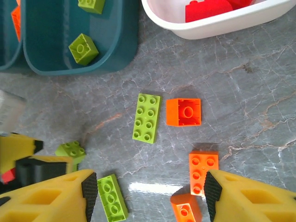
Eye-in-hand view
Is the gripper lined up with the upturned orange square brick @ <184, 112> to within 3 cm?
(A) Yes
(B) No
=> (B) No
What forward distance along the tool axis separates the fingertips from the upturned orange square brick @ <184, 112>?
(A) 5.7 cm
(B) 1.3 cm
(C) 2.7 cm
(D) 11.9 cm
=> (D) 11.9 cm
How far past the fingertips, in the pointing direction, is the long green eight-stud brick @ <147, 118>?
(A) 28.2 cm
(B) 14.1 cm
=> (B) 14.1 cm
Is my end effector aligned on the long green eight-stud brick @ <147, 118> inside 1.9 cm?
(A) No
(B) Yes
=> (A) No
